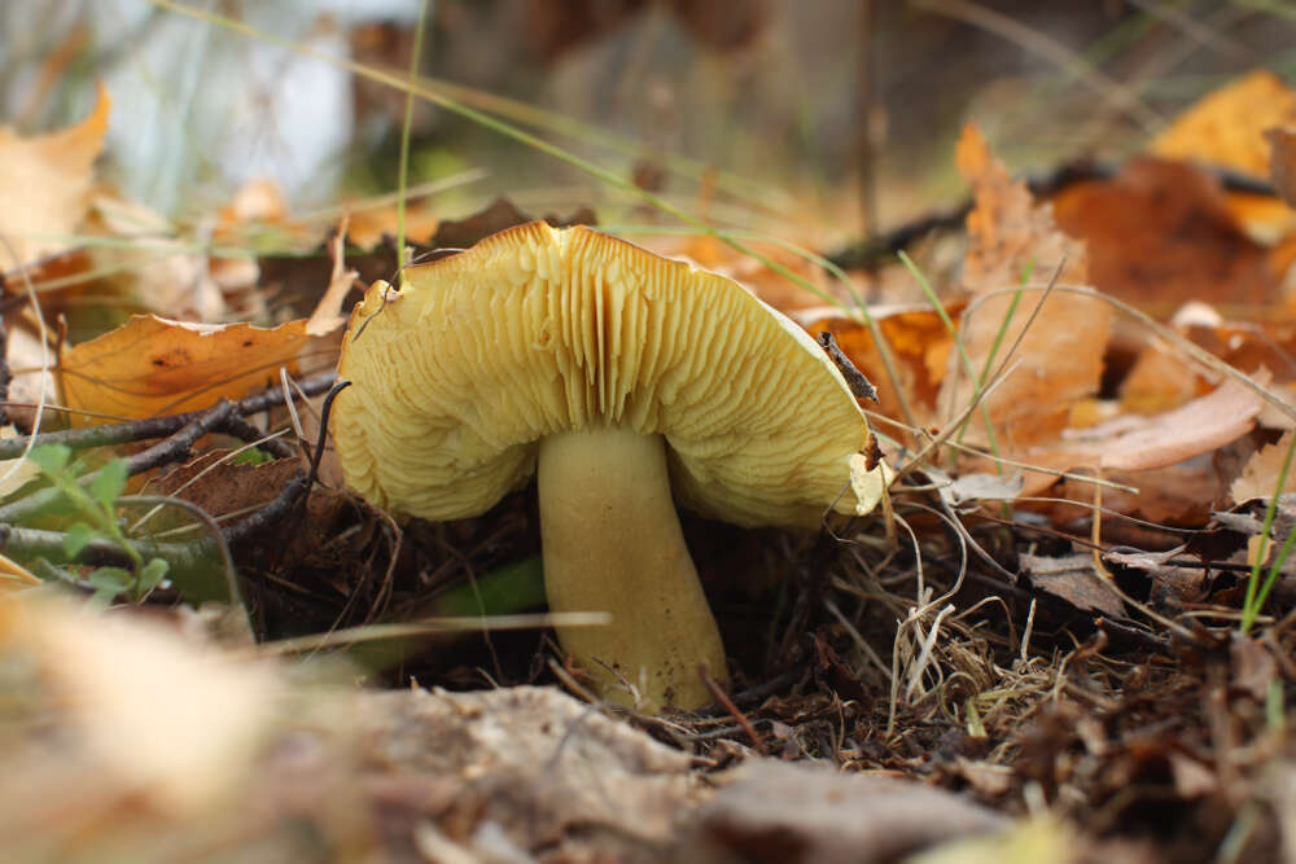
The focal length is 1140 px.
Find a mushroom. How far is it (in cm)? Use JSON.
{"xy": [598, 429], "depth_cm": 17.7}
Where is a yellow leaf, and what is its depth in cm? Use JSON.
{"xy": [175, 367], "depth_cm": 17.8}
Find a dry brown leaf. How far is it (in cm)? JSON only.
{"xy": [1051, 330], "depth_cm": 20.8}
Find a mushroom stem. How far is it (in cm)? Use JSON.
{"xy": [625, 568], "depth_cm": 17.9}
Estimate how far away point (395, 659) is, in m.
0.174
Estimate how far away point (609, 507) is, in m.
0.177
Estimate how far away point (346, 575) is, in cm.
17.9
